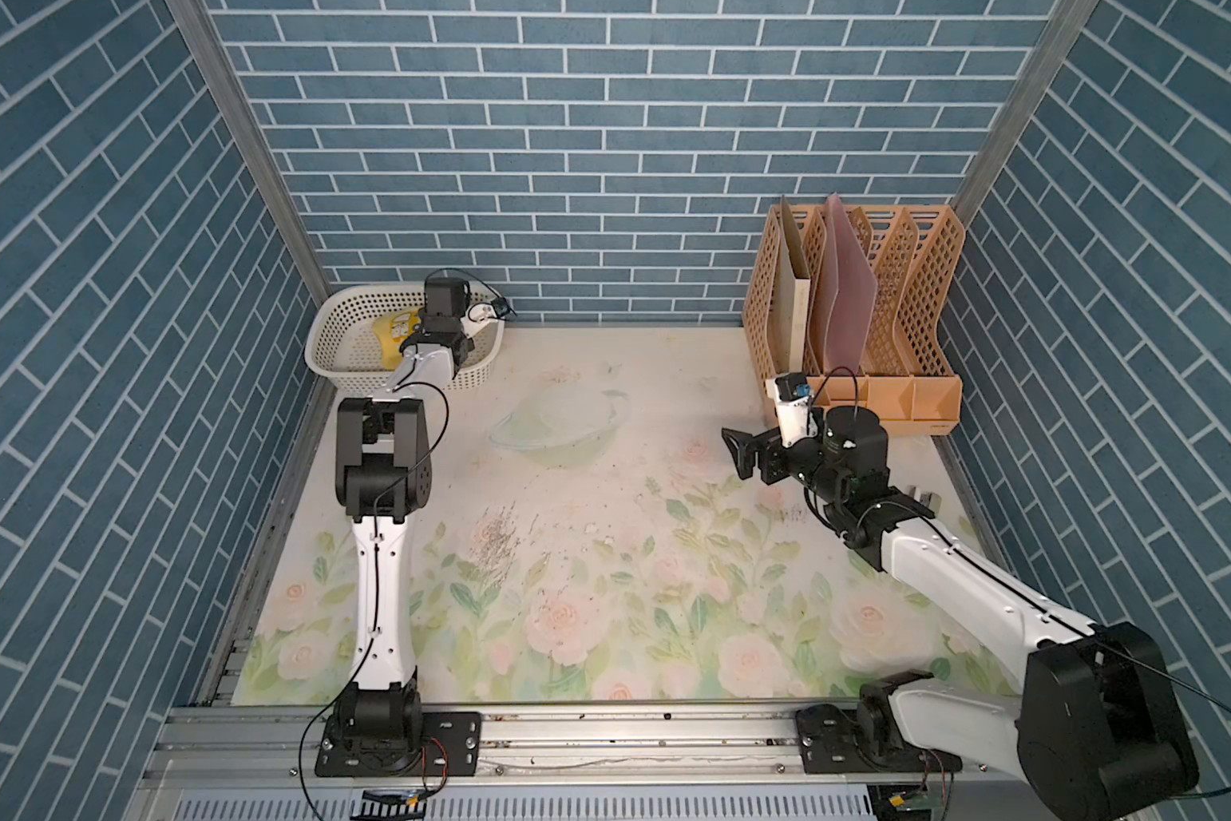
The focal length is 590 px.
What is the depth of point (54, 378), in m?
0.61
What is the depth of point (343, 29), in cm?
82.9
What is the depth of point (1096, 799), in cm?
40.4
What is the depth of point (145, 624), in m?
0.73
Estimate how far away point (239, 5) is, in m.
0.81
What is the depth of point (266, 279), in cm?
101.1
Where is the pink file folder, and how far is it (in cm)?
(845, 284), 93.7 cm
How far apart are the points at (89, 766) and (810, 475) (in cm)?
88.8
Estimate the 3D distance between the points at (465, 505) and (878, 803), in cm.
69.4
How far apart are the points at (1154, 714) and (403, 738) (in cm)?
67.7
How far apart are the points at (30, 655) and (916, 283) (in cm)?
140.2
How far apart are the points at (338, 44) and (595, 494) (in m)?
0.78
